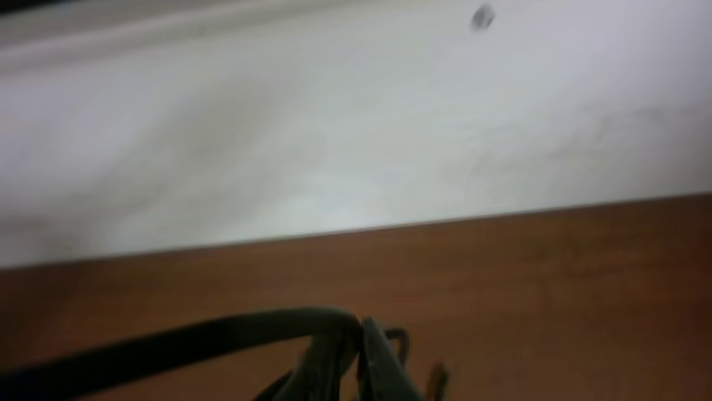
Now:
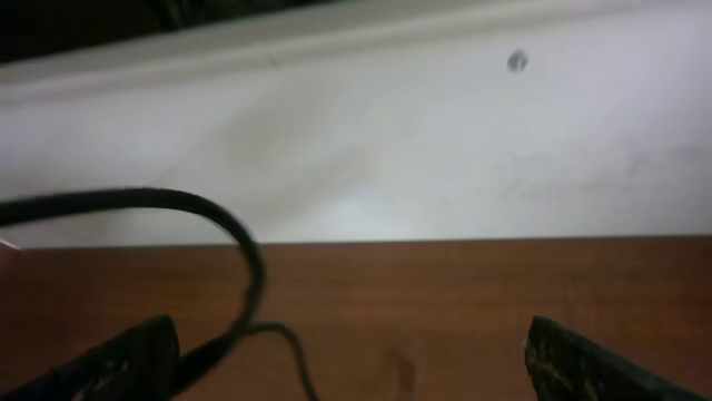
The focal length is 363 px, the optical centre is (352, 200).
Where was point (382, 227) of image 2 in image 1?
[348, 216]
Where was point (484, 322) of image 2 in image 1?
[463, 307]
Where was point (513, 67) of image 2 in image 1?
[478, 25]
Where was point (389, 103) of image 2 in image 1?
[343, 75]
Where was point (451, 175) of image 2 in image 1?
[417, 154]
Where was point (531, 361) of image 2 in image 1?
on the gripper
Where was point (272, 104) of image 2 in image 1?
[207, 85]
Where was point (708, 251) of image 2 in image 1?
[675, 212]
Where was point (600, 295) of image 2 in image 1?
[577, 267]
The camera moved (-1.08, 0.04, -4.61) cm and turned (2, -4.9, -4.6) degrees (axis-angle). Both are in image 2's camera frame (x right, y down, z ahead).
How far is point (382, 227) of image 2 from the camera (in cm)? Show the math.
In image 1: (348, 216)
Lens distortion: small
With the camera's turn undone = (348, 216) rotated by (-2, 4.9, 4.6) degrees = (377, 230)
Shift in x = 377 - 382 = -5 px, too small to triangulate
Estimated depth: about 60.2 cm
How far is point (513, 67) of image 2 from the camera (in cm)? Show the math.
In image 1: (478, 25)
Lens distortion: small
With the camera's turn undone = (478, 25) rotated by (-2, 4.9, 4.6) degrees = (525, 47)
Shift in y = 47 - 67 = -20 px
Pixels from centre = 47 - 200 = -153 px
Depth = (focal length * move down - pixels from centre * move ahead) / shift = (363 * 0.04 - (-153) * (-4.61)) / (-20) = (14.52 - 705.33) / (-20) = -690.81 / (-20) = 34.5 cm
